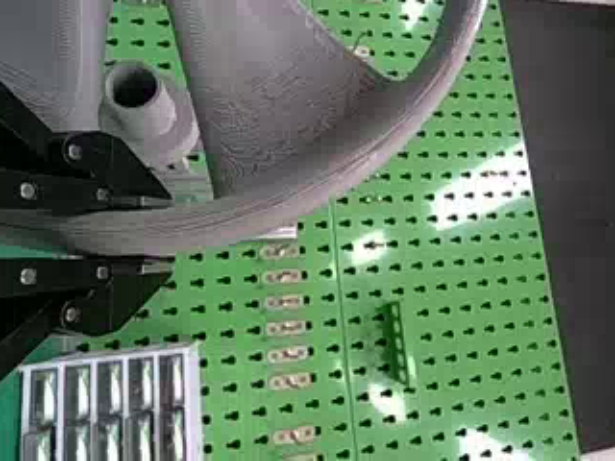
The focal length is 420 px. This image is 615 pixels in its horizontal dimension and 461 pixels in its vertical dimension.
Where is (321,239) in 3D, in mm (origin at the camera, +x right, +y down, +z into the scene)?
(31, 18, 852)

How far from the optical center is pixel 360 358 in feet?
2.67

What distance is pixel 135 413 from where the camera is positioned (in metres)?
0.60

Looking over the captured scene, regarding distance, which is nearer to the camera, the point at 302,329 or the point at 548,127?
the point at 302,329

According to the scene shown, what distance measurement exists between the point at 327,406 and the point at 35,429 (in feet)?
1.51

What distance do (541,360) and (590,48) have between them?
36.74 inches

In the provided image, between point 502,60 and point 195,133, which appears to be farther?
point 502,60

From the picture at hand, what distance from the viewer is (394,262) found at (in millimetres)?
865

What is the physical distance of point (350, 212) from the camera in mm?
873

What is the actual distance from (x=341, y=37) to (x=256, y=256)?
0.54 m

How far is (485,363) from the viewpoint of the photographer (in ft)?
2.78

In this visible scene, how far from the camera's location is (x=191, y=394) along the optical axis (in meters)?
0.66

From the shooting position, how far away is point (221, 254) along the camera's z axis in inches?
32.27

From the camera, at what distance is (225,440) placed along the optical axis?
0.75 metres

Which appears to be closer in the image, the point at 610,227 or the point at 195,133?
the point at 195,133

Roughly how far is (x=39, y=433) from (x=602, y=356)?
117.3 cm

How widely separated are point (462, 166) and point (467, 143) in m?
0.06

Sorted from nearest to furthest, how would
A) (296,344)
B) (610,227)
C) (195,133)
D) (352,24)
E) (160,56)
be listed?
(195,133) → (296,344) → (160,56) → (352,24) → (610,227)

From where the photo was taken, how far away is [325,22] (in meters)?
0.95

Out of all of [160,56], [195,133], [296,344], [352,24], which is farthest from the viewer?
[352,24]

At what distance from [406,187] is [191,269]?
18.89 inches

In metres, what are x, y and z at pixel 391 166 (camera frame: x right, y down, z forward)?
(0.186, -0.142, 0.909)

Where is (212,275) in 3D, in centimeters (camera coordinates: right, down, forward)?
(-18.0, 8.6, 80.7)
